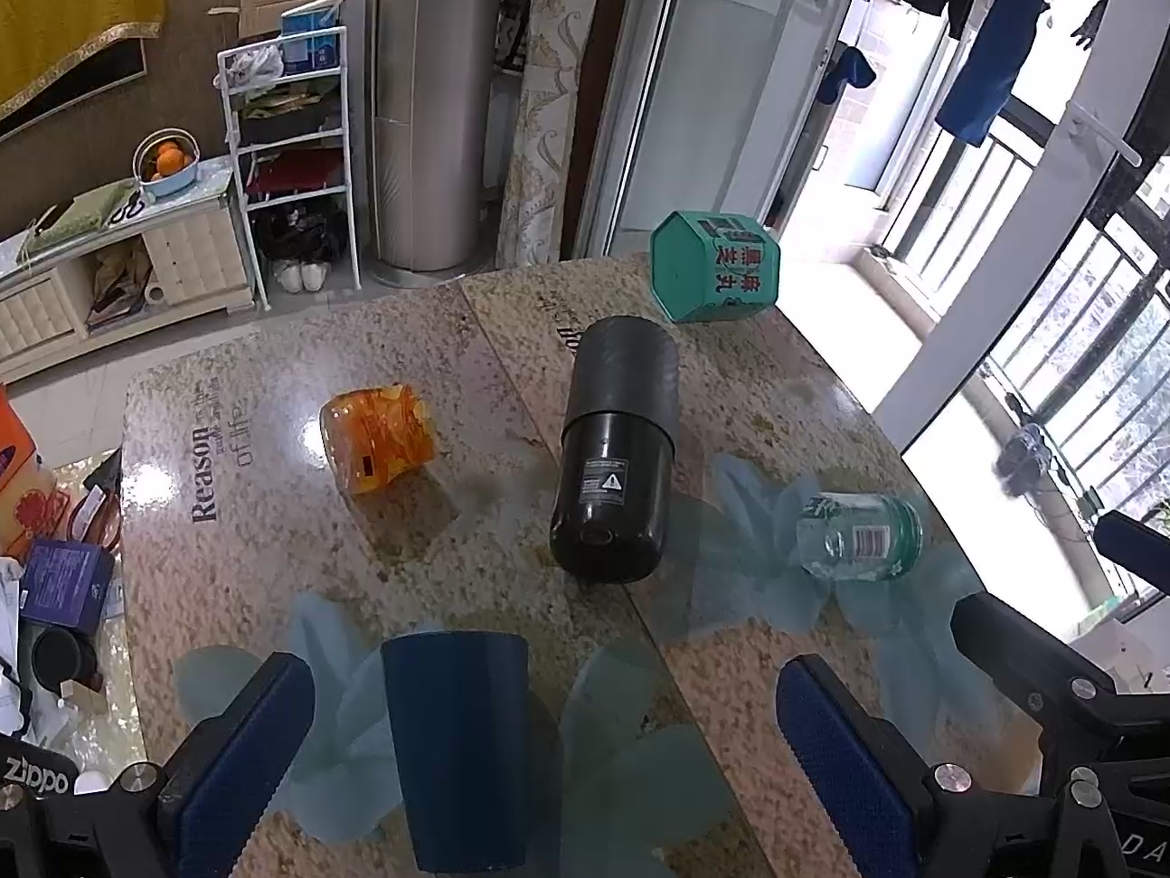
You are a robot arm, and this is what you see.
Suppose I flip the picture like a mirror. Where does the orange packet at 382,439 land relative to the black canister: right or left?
right
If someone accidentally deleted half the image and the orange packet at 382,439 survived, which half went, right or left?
right
